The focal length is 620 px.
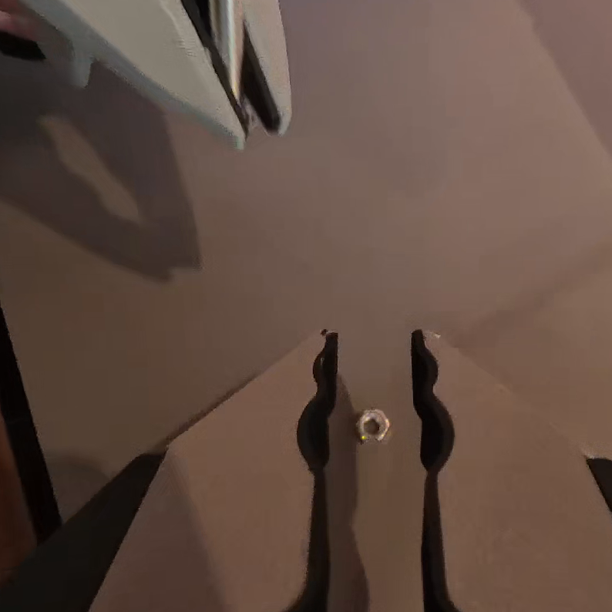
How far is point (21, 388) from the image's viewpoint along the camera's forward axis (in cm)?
20.9

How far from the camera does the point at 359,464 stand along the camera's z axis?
0.622 feet

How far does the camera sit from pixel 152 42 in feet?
0.422

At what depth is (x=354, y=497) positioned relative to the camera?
0.185 meters

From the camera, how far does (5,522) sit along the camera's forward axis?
0.617 ft

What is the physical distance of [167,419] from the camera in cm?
20.0

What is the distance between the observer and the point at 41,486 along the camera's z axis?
7.61 inches
